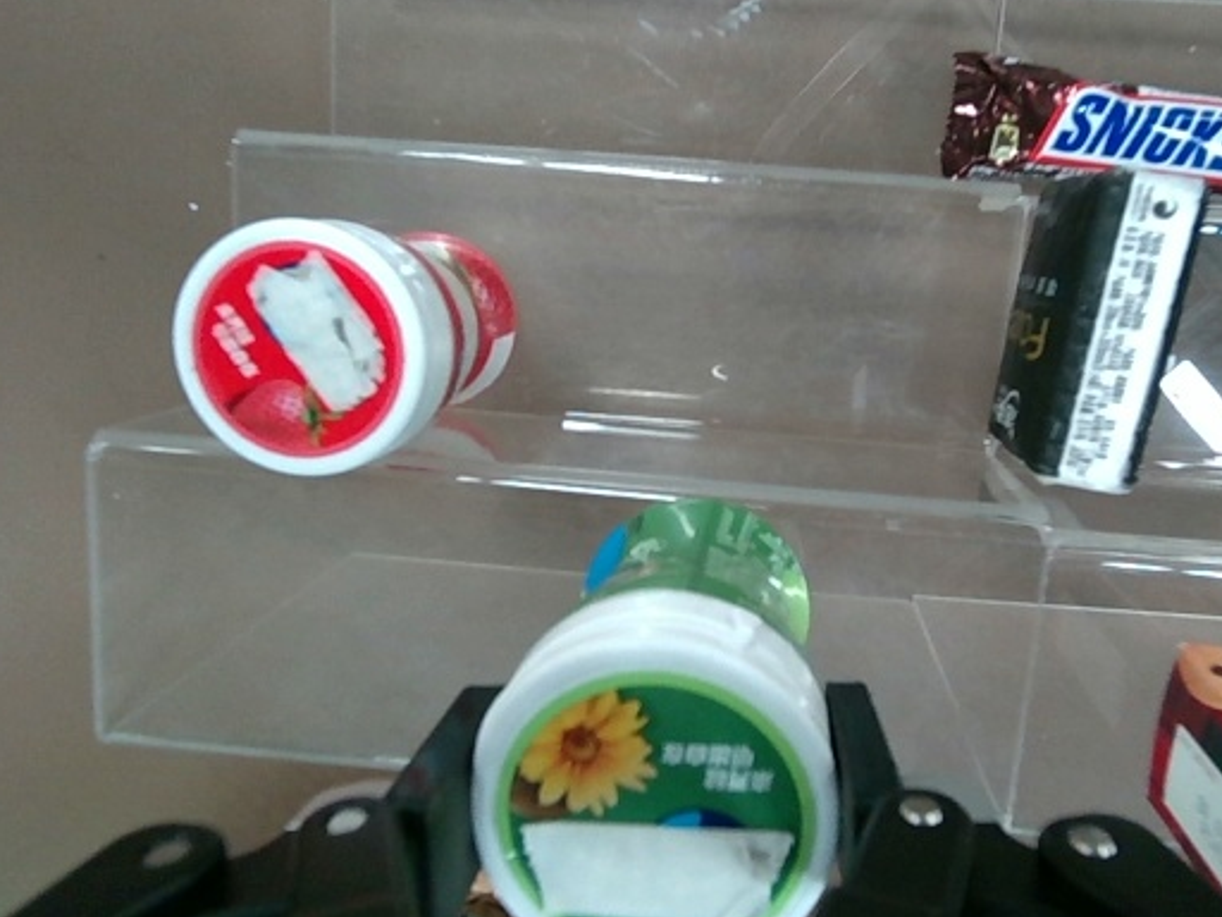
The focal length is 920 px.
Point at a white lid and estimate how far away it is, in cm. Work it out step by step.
Location: (313, 330)
Opposite edges: (175, 346), (454, 346)
Apparent size = 454 - 175 = 279 px
Actual size ≈ 5.7 cm
Depth = focal length · actual size / apparent size = 920 · 5.7 / 279 = 18.8 cm
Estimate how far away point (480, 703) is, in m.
0.14
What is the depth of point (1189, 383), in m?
0.35
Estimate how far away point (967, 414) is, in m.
0.35
